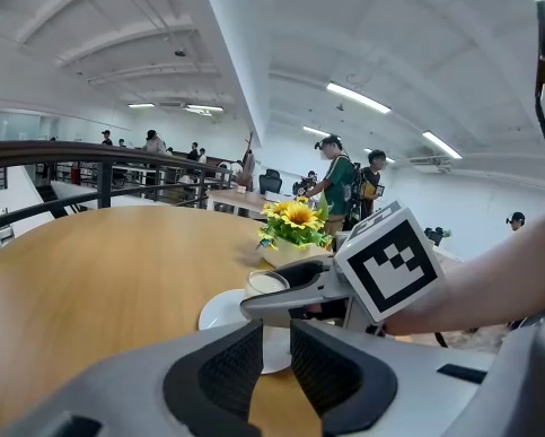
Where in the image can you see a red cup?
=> not in the image
What's the range from the camera to the cup (meters)? No need to be exact. Number only.
=> 0.2
